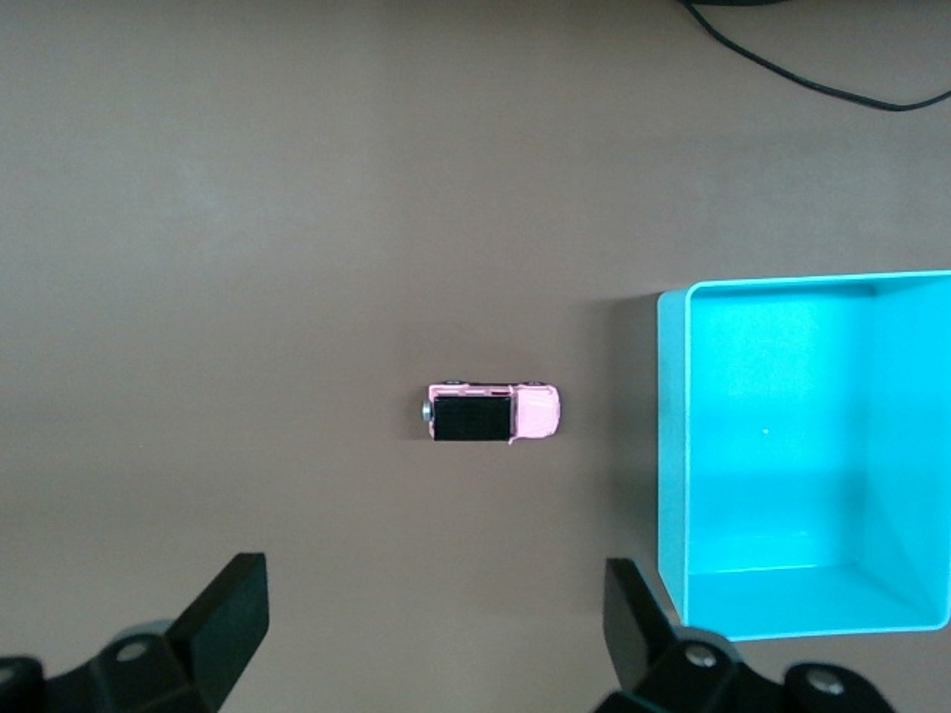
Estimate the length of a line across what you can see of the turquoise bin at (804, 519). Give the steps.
Real span ≈ 33.1 cm
Opposite edges: (804, 278), (804, 635)
Apparent span = 635 - 278 = 357 px
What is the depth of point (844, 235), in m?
0.562
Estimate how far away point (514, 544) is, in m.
0.597
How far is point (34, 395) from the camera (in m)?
0.564
